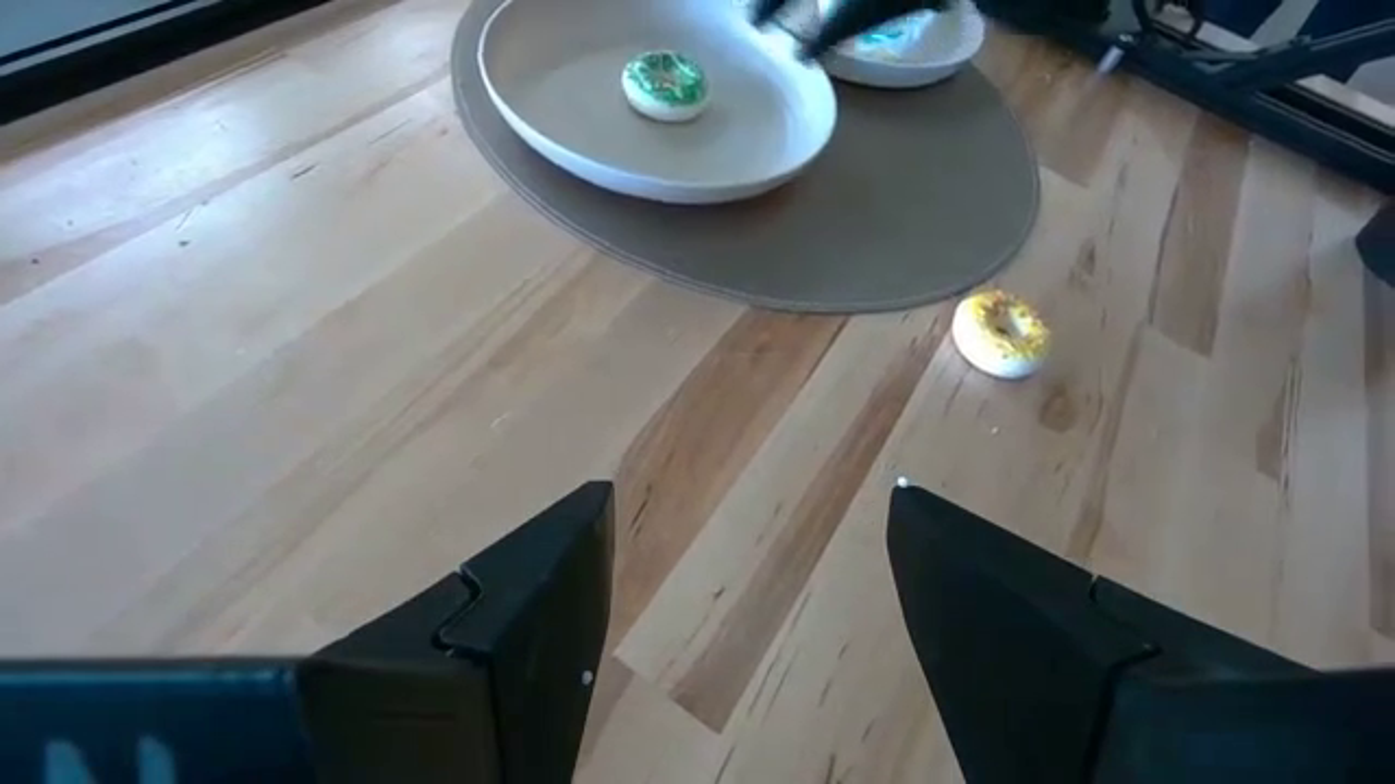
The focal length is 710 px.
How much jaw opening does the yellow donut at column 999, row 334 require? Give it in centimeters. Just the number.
4.8

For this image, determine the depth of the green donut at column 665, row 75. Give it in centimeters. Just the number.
40.1

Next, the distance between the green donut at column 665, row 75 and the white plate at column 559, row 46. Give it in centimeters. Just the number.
6.9

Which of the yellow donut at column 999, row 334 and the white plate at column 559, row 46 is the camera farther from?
white plate

